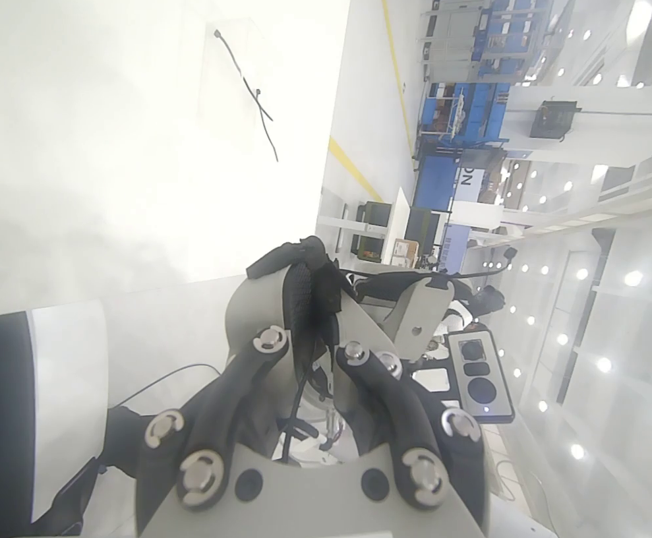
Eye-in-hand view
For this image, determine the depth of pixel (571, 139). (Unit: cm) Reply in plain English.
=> Pixel (571, 139) lies at roughly 469.3 cm from the camera.
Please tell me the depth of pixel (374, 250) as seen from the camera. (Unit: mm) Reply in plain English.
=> Seen from the camera, pixel (374, 250) lies at a depth of 3198 mm.
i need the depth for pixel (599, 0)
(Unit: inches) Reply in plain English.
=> Pixel (599, 0) is at a depth of 186.0 in.
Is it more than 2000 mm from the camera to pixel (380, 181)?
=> Yes.
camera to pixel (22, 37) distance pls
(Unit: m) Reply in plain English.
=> Relative to the camera, pixel (22, 37) sits at a depth of 0.162 m.
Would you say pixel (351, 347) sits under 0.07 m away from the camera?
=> No.
